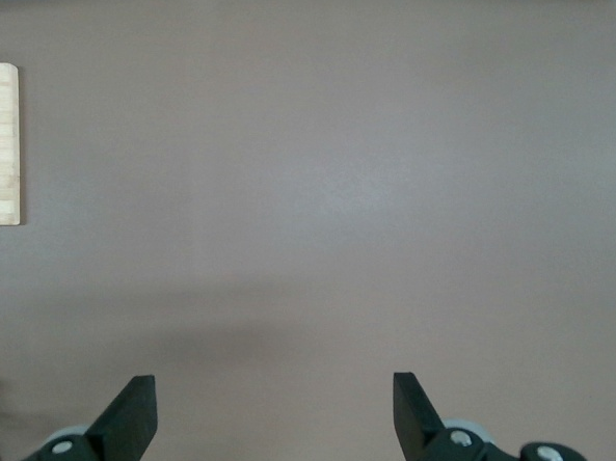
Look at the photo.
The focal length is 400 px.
Query: How far does point column 355, row 386 lie from the point of view of this shot?
A. 62.2 cm
B. 113.2 cm
C. 34.2 cm
Result: A
Query: How far is point column 231, row 235 from me, looking through this camera?
A. 99.4 cm
B. 61.4 cm
Result: B
Query: I'd like to know the distance between point column 554, row 106 and point column 115, row 62.
A. 140.4 cm
B. 33.3 cm
C. 288.4 cm
D. 68.3 cm
Result: D
Query: I want to know how far point column 554, row 106 is from the camera.
A. 19.3 cm
B. 63.3 cm
C. 35.0 cm
Result: B
Query: How far into the scene is point column 497, row 360, counting from the camera?
A. 216.6 cm
B. 63.0 cm
C. 143.5 cm
D. 95.1 cm
Result: B
Query: Compute the depth of point column 430, row 114 in camera coordinates.
A. 38.8 cm
B. 24.1 cm
C. 62.5 cm
Result: C
Query: What distance is point column 115, row 62 from the camera at?
A. 60.6 cm
B. 38.7 cm
Result: A
